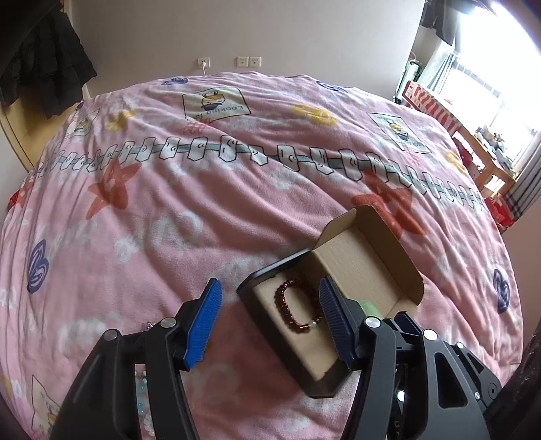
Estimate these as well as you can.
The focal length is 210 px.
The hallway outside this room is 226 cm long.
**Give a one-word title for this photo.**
Bedding

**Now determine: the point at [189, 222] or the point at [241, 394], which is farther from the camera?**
the point at [189, 222]

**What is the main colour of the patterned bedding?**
Pink

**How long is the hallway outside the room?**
226 cm

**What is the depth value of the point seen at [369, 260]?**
Approximately 10.6 in.

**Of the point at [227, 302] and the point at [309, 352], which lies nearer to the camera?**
The point at [309, 352] is nearer the lens.

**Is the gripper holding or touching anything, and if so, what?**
It seems to be touching the open container

